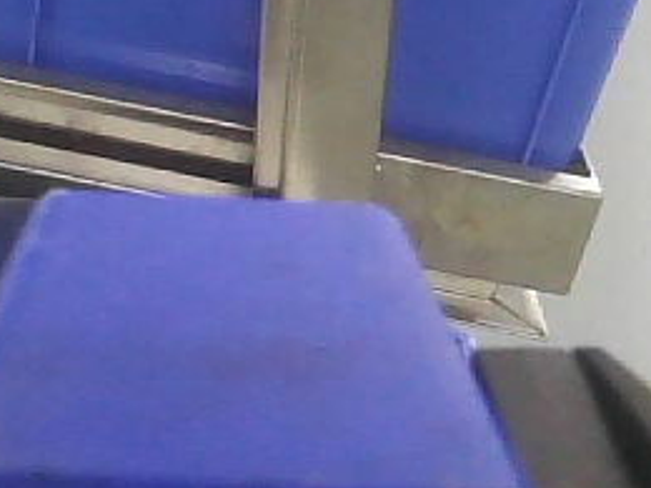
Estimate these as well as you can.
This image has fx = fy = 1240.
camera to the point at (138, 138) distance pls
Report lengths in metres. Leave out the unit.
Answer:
0.660
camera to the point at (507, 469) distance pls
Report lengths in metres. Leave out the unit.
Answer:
0.084
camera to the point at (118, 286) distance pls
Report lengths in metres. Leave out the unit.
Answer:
0.104
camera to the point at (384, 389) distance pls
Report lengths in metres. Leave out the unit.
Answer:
0.092
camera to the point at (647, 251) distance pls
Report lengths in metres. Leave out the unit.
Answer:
1.996
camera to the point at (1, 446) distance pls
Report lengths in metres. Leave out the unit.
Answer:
0.080
